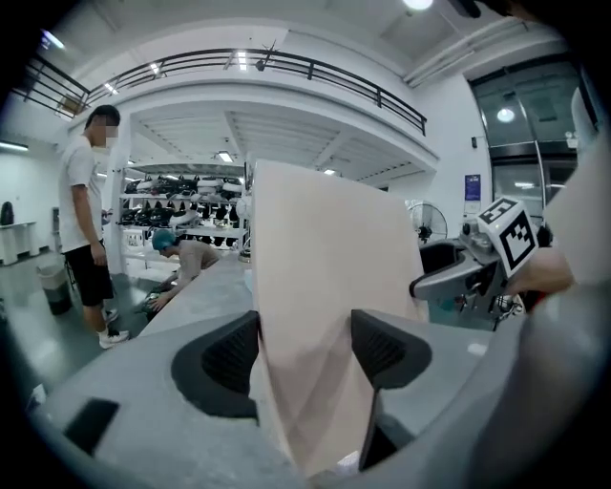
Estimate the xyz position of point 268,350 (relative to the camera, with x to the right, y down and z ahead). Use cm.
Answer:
(-2.1, 6.5, 7.0)

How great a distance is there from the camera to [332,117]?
5.146 feet

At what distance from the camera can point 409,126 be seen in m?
1.720

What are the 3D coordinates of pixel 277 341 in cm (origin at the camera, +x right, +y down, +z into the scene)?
(-1.6, 5.9, 7.3)

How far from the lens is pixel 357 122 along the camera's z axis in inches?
64.25

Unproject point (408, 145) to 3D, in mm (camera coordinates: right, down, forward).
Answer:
(1729, -1596, 1864)

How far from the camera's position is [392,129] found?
174.1 centimetres

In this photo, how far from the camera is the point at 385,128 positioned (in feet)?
5.635

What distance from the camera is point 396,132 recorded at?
5.796 ft

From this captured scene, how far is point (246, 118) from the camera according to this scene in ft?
6.374

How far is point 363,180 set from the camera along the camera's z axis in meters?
4.185

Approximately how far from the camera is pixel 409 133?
1733 mm
